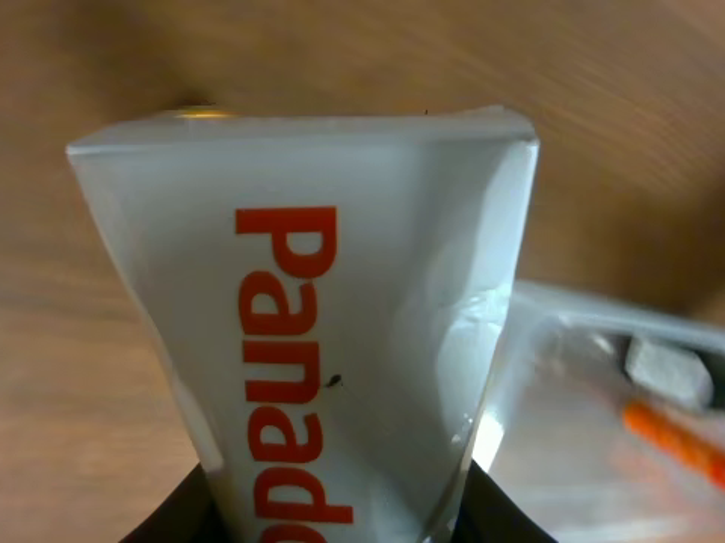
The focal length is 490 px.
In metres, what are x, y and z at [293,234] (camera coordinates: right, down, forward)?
(-0.008, -0.004, 0.056)

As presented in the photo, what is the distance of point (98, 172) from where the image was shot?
2.19 inches

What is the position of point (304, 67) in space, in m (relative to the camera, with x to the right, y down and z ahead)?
(-0.029, -0.102, 0.244)

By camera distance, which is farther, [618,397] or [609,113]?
[618,397]

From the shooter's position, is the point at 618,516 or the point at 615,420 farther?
the point at 618,516

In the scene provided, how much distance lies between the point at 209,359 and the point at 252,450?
0.53 inches

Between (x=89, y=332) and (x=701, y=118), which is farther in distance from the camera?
(x=701, y=118)

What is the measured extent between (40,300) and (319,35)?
0.185m

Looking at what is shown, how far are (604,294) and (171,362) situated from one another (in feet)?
1.245

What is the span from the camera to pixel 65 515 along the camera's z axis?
0.837 ft

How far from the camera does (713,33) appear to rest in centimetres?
35.3

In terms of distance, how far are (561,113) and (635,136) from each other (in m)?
0.071

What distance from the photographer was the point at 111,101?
0.692 feet

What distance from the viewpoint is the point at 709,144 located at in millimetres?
379

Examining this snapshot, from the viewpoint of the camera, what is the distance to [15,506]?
0.796 ft

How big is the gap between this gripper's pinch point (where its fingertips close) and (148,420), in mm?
203

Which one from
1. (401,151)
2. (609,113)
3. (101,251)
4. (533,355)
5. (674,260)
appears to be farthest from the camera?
(674,260)

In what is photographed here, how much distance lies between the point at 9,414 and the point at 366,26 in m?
0.261

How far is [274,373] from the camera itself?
0.060 m

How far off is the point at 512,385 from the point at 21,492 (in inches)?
12.30

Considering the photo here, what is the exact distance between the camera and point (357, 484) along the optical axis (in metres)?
0.063

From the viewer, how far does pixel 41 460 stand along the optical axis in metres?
0.241

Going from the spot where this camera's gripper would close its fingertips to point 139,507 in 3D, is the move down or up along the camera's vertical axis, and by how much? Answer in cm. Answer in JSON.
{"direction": "down", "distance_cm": 10.1}

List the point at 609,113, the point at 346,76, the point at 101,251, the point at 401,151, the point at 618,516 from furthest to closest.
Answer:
the point at 618,516 → the point at 609,113 → the point at 346,76 → the point at 101,251 → the point at 401,151

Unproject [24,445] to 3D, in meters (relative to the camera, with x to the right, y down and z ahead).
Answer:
(-0.168, 0.087, 0.236)

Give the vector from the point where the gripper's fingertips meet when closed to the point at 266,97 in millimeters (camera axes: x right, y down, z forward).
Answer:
(-43, -120, 145)

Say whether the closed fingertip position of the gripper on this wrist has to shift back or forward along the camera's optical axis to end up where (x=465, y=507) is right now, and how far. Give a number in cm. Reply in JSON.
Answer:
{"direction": "back", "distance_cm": 3.2}
